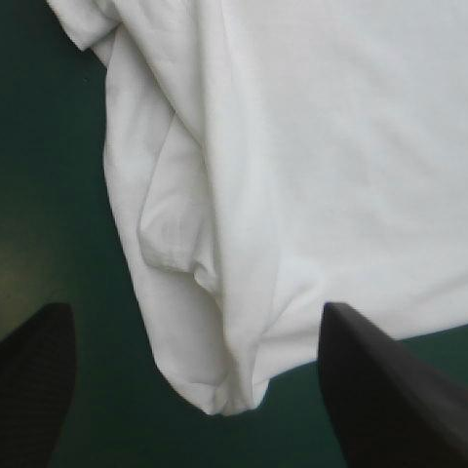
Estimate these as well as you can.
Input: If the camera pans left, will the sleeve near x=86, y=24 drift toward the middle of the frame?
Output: yes
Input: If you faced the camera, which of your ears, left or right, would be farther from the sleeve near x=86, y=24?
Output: left
